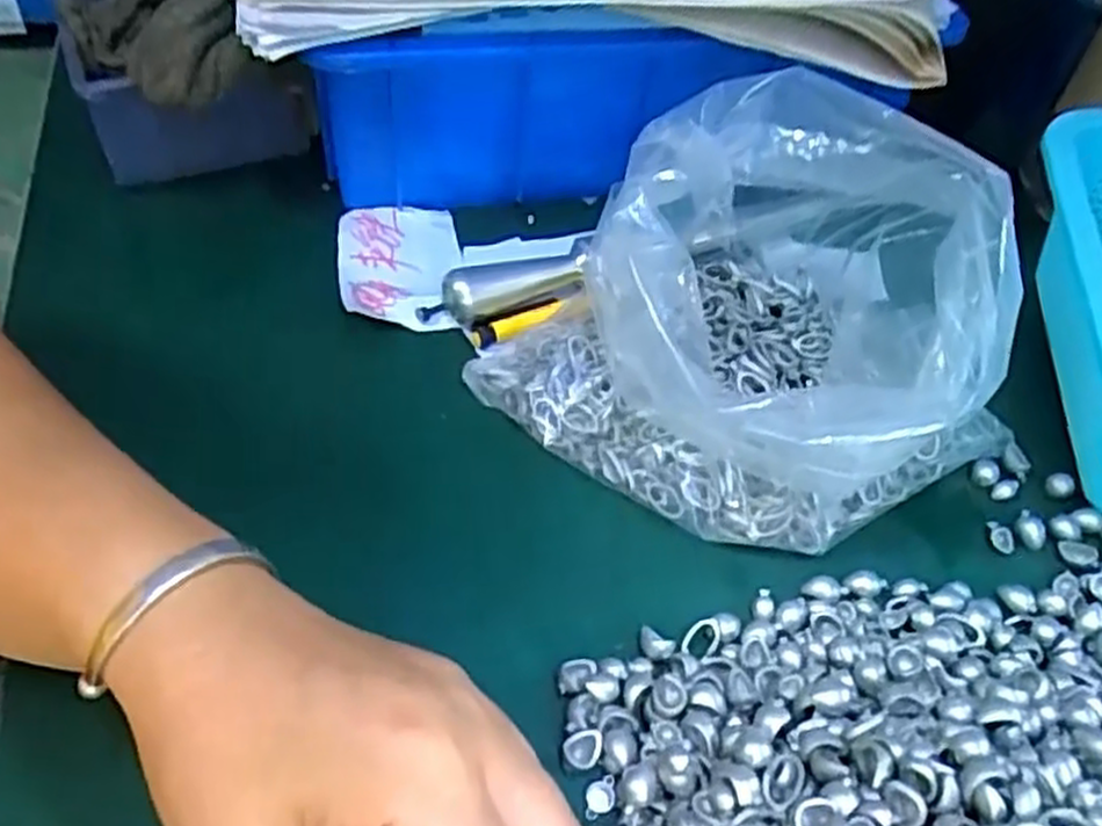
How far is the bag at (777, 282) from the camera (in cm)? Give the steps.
Opposite edges: (933, 129), (653, 512)
Physical size ≈ 16.5 cm
Size in pixels = sqrt((933 - 653)^2 + (512 - 129)^2) = 474 px
Focal length ≈ 900 px
Distance = focal length * physical size / size in pixels = 900 * 16.5 / 474 = 31.3 cm
